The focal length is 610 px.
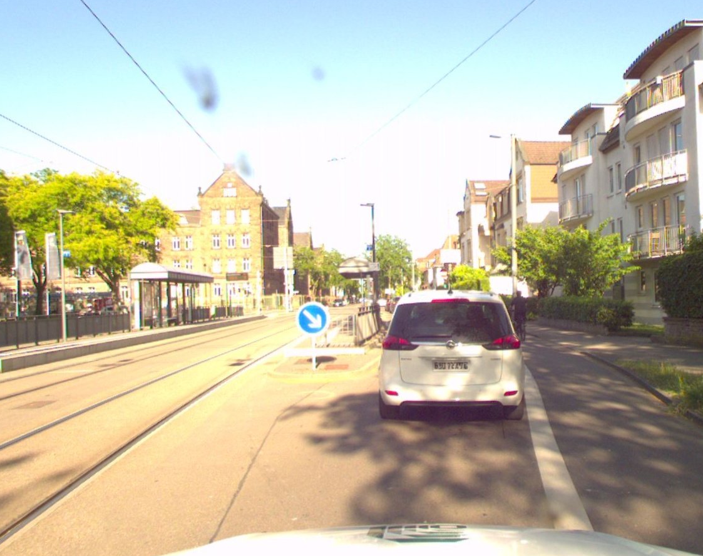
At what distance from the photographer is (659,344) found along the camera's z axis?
15.1 m

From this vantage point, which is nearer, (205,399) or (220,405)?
(220,405)

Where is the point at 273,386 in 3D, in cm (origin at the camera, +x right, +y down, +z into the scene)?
(-129, 187, 1070)

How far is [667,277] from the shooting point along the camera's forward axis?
15.0 m

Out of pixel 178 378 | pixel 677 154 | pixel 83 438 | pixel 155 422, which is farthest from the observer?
pixel 677 154

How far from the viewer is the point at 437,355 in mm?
6933

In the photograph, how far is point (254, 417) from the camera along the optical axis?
316 inches

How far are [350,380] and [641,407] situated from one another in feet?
16.7

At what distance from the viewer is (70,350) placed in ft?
60.0

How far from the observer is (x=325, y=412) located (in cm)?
806

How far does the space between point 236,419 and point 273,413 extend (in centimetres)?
48

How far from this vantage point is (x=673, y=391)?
27.8 feet

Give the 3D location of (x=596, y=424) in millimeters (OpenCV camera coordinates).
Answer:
(2993, 1749, 7036)

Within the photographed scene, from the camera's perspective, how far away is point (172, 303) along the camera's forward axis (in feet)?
113

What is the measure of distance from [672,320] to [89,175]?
47463 millimetres

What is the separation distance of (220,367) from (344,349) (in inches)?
116

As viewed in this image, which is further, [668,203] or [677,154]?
[668,203]

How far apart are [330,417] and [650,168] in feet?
67.7

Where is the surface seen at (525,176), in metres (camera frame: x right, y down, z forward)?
(13.73, -7.72, 46.30)

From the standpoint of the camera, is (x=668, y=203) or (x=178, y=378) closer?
(x=178, y=378)

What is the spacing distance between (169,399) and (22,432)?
2370mm

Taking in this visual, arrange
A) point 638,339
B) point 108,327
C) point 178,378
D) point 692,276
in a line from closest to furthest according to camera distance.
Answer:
1. point 178,378
2. point 692,276
3. point 638,339
4. point 108,327

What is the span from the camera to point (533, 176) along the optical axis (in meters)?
45.9
